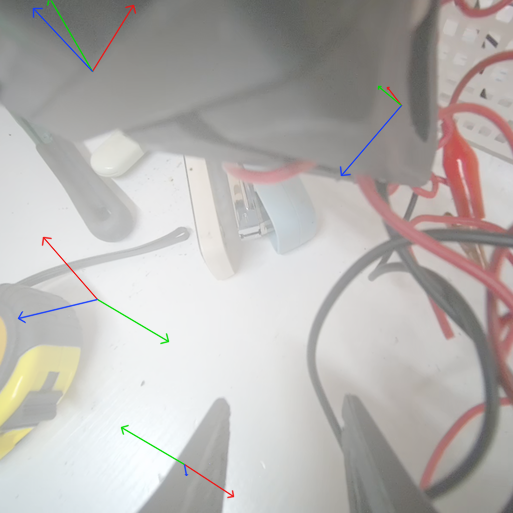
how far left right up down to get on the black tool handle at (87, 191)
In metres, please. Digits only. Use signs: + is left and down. [+0.132, -0.033]
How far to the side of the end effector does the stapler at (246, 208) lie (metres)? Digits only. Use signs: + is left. +0.020
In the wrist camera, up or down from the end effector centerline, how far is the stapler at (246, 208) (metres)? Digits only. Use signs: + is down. -0.032
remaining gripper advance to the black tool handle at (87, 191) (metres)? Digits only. 0.130
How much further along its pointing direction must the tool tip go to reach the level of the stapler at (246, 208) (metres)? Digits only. 0.097
